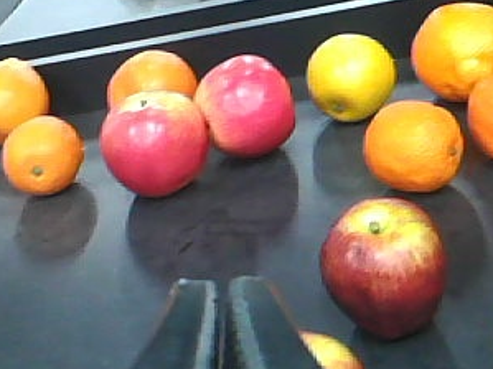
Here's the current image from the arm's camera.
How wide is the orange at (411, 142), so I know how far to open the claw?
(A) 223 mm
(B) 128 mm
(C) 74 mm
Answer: C
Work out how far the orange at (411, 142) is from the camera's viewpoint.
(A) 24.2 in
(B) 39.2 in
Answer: A
